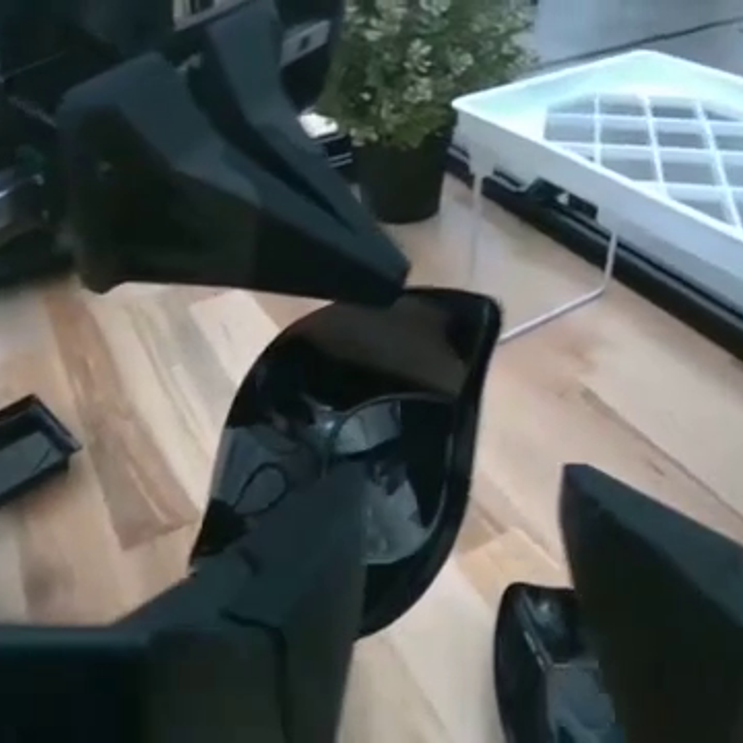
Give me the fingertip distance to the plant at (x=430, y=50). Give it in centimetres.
37.3 cm
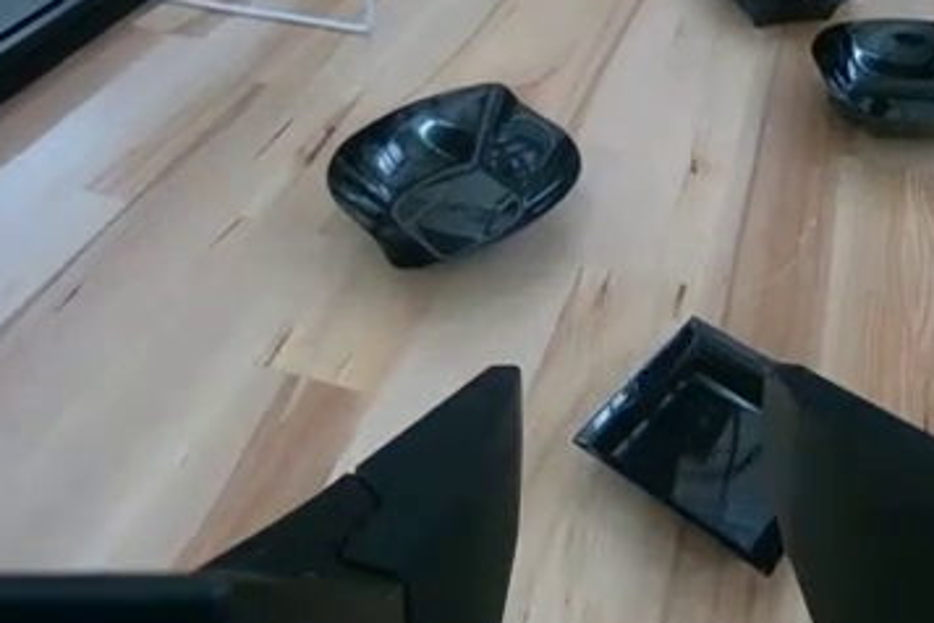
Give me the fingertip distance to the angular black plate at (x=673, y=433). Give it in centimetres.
14.2 cm
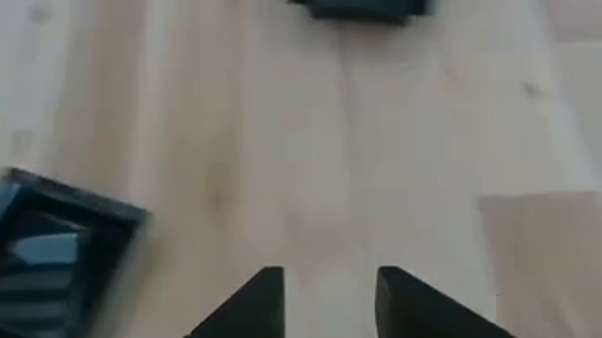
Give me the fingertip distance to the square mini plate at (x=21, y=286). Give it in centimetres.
12.9 cm
